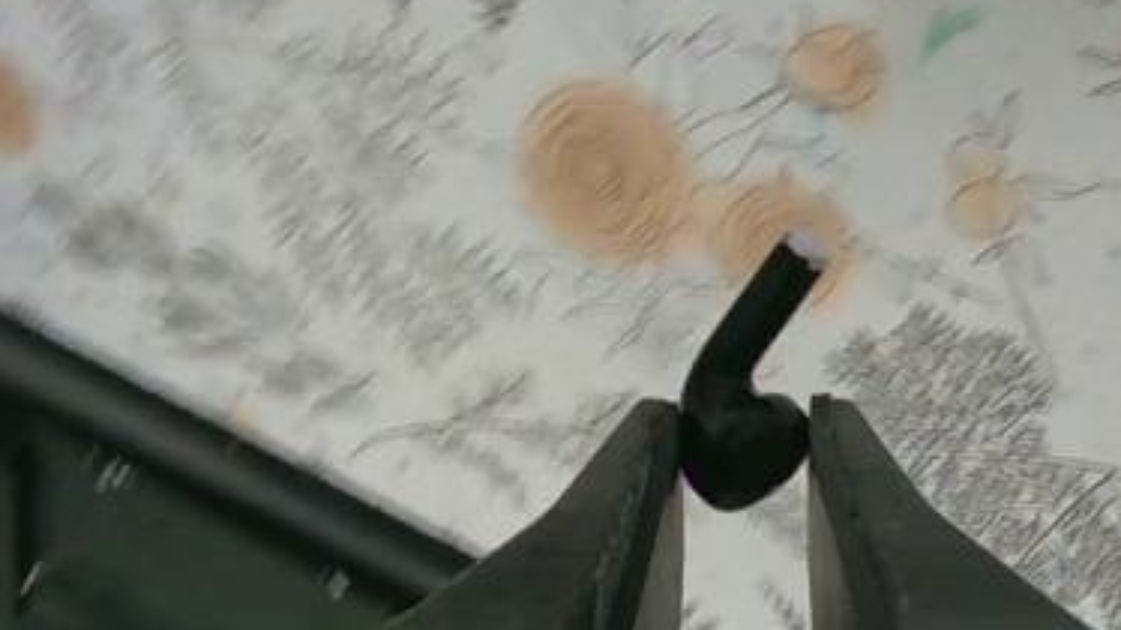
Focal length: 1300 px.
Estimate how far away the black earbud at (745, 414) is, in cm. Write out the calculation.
True size ~ 2.7 cm
Endpoints: (736, 507), (760, 268)
Size in pixels = sqrt((760 - 736)**2 + (507 - 268)**2) = 240 px
Distance from the camera = focal length * true size / size in pixels = 1300 * 2.7 / 240 = 14.6 cm
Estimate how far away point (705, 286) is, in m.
0.276
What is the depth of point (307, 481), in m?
0.345
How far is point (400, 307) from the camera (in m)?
0.308
